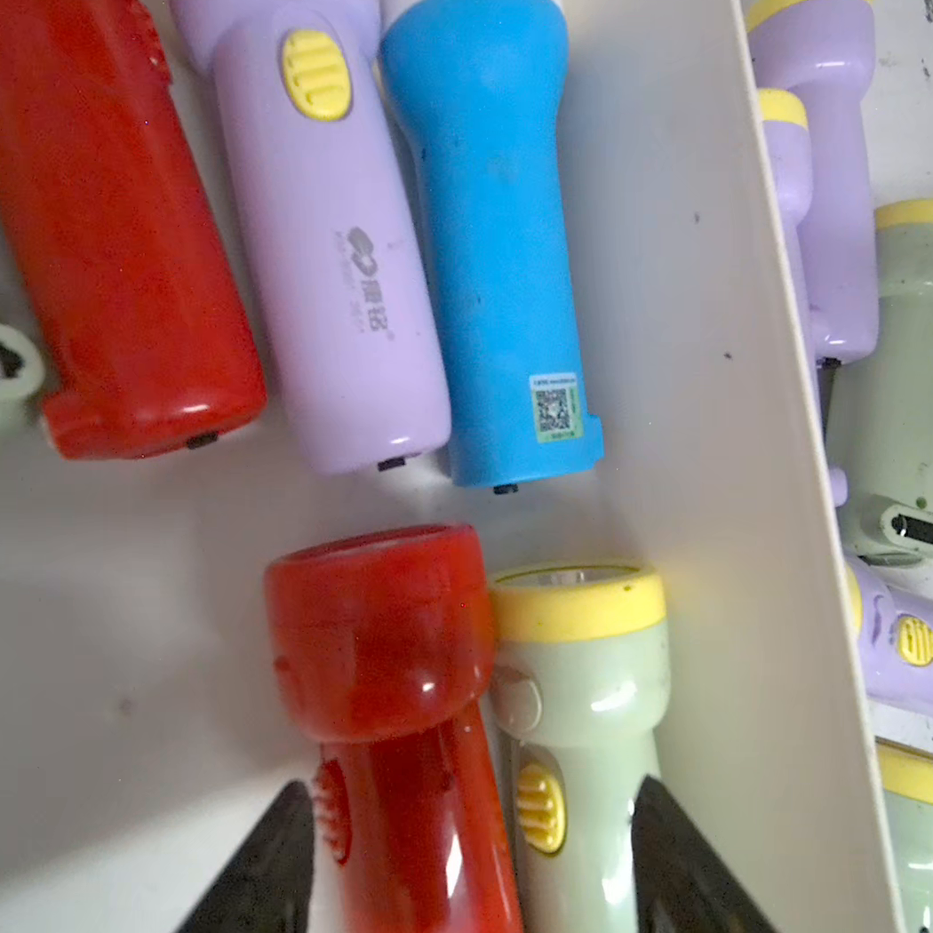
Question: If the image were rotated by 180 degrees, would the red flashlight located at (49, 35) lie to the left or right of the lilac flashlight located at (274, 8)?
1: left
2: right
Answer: 2

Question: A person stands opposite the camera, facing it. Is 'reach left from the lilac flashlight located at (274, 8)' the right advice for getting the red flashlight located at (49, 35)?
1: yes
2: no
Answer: 2

